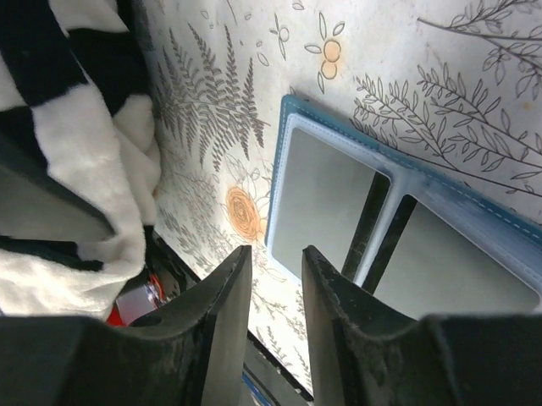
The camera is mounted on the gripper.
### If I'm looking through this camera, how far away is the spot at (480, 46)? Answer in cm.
11.2 centimeters.

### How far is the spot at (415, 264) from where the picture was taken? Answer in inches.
It's about 5.5 inches away.

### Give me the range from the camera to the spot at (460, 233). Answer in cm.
Somewhere near 12.1 centimeters.

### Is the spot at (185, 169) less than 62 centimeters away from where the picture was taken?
Yes

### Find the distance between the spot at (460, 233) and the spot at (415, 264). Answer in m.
0.023 meters or so.

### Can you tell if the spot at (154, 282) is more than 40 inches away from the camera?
No

